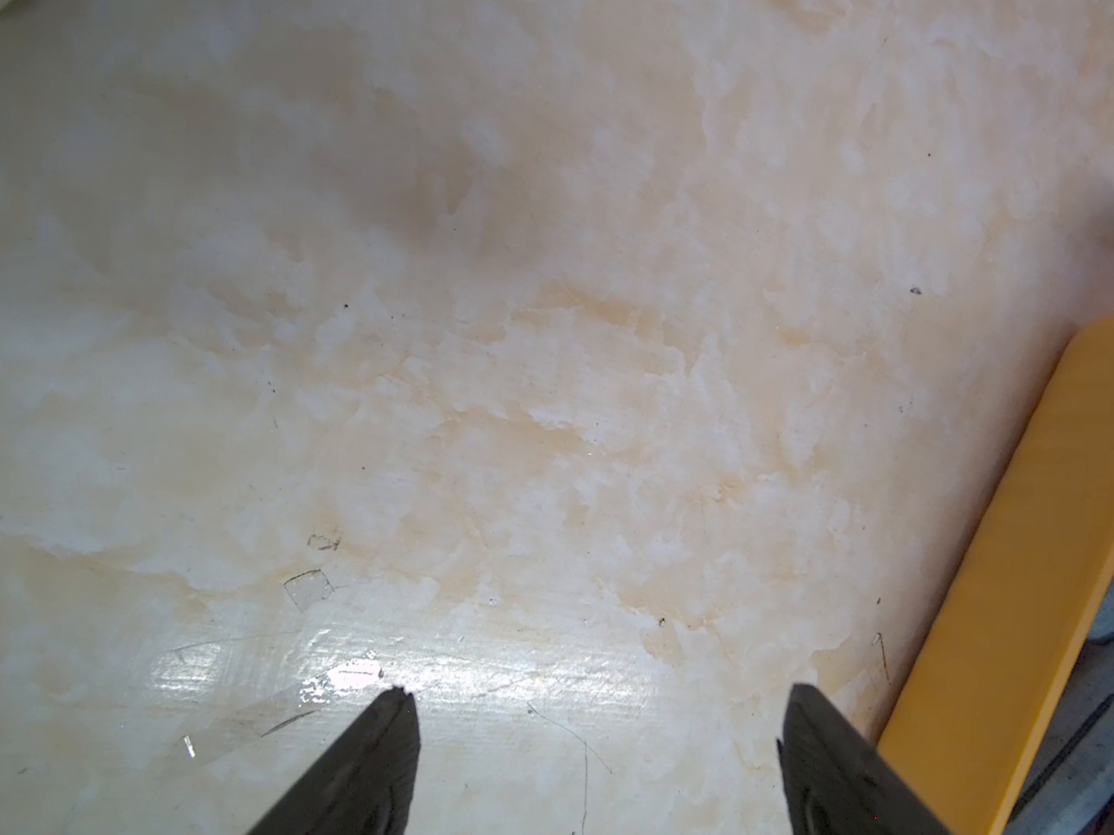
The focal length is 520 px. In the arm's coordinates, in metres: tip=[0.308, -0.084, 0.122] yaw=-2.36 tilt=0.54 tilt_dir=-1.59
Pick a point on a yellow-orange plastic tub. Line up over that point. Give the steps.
Yellow-orange plastic tub: pixel (978, 700)
Spot straight below the gripper: (473, 549)
Error right in the image ≈ 0.234 m
Error up in the image ≈ -0.090 m
Image right, in the arm's axes = (cos(yaw), sin(yaw)) = (cos(-2.36), sin(-2.36)) = (-0.710, -0.704)
Image up, in the arm's axes = (-sin(yaw), cos(yaw)) = (0.704, -0.710)
Move = error right · image right + error up · image up = 0.234 · (-0.710, -0.704) + (-0.090) · (0.704, -0.710) = (-0.230, -0.101) m
Goal = tip + move = (0.308, -0.084) + (-0.230, -0.101) = (0.078, -0.185) m
Distance to move = √((-0.230)² + (-0.101)²) = 0.251 m
Lined up before moving (within 0.02 m)? 0.251 ≥ 0.02, so no
